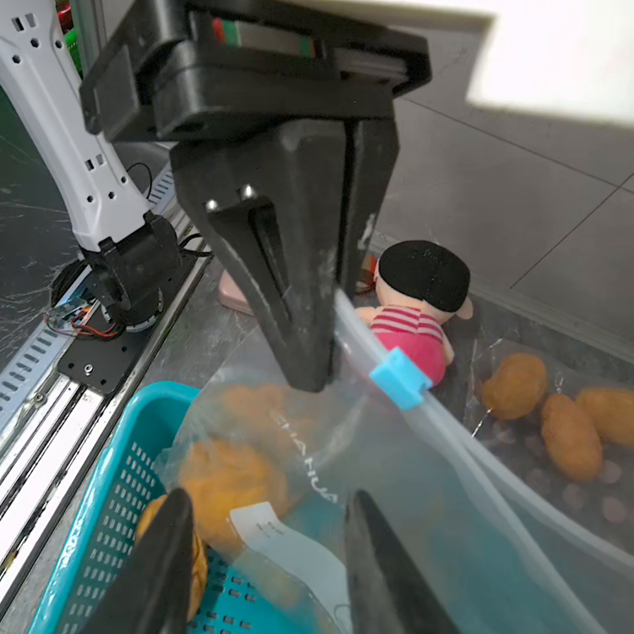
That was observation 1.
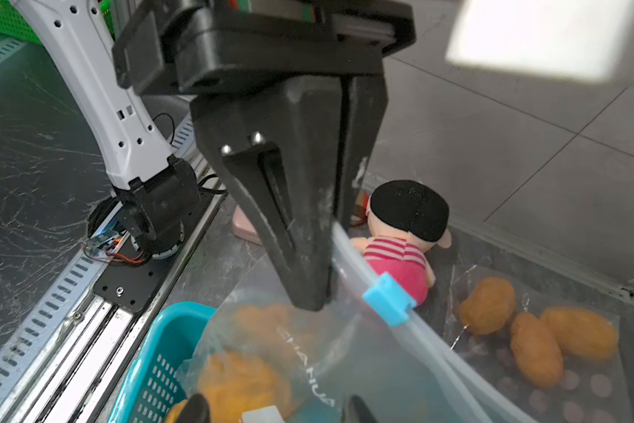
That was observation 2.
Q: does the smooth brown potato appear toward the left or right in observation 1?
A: right
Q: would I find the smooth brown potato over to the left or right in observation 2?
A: right
